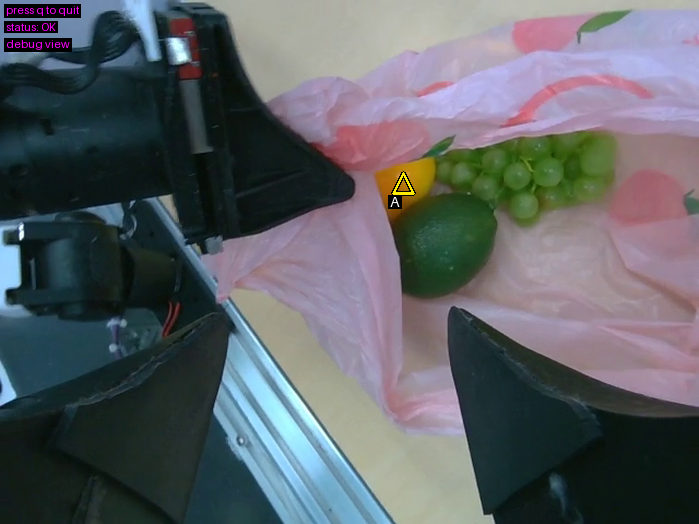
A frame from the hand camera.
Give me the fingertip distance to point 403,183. That's about 174 mm.
